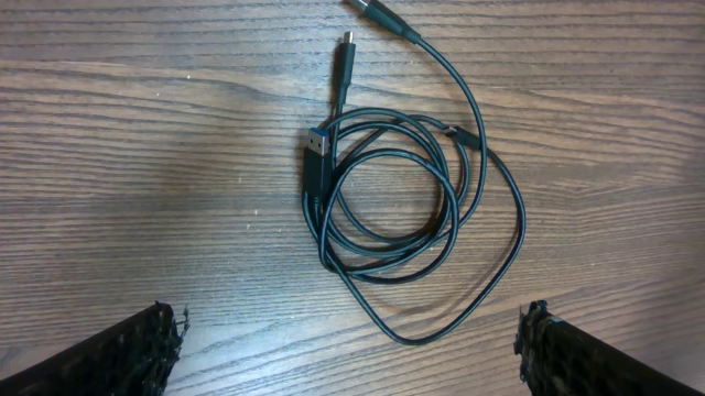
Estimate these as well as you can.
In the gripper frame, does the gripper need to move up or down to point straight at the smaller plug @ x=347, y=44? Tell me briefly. Move the gripper up.
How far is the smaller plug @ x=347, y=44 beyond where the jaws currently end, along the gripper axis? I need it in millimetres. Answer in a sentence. The forward distance from the fingertips along the gripper's axis to the smaller plug @ x=347, y=44 is 159 mm.
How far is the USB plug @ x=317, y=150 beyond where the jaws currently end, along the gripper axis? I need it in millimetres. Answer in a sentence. The forward distance from the fingertips along the gripper's axis to the USB plug @ x=317, y=150 is 122 mm.
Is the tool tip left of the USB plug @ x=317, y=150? no
